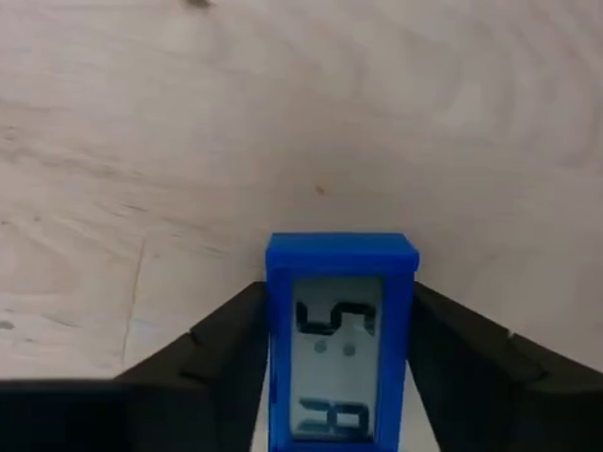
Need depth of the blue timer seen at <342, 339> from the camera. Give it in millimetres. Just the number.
100
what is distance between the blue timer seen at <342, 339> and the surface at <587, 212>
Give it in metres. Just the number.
0.070
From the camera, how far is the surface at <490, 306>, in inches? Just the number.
4.4
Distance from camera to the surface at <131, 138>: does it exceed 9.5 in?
no
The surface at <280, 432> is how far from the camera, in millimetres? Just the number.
101
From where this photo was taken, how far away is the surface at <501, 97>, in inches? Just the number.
3.8
